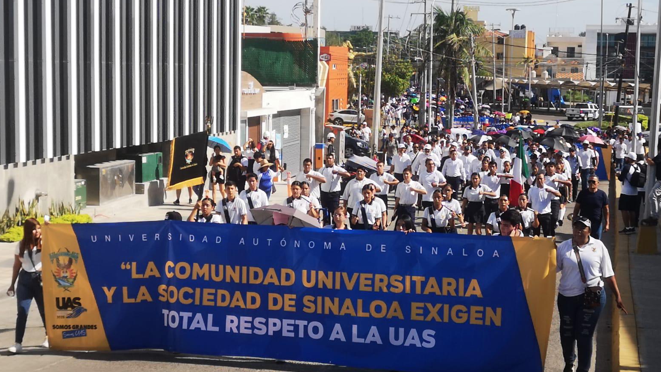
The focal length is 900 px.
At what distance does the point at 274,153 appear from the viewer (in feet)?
76.6

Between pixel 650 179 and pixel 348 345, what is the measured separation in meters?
11.4

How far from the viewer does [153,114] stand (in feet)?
80.4

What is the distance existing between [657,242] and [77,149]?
12491mm

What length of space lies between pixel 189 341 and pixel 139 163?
15.5 meters

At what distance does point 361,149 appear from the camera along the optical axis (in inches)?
1663

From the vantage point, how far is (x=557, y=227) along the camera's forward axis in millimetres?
19879

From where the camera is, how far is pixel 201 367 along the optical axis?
8764 mm

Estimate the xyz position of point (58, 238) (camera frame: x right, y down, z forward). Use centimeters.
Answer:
(-276, 53, 911)

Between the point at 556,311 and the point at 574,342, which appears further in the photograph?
the point at 556,311

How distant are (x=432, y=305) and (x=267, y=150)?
15.1 m

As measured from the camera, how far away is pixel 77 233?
29.9 ft

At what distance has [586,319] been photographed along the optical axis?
8.39 m

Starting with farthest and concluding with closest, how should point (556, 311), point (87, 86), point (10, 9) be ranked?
point (87, 86) → point (10, 9) → point (556, 311)

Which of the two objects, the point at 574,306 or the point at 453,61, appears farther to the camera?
the point at 453,61

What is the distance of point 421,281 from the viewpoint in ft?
28.1

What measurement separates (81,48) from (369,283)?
1335 centimetres

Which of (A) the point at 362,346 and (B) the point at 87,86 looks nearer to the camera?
(A) the point at 362,346

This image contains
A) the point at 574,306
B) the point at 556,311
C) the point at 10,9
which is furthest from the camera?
the point at 10,9

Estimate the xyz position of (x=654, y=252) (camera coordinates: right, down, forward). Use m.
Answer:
(5.76, 1.17, 16.05)

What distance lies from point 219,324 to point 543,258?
126 inches

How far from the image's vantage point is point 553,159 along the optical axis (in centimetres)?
2364

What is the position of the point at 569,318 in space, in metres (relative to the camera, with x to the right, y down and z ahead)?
(2.26, 1.25, 8.51)
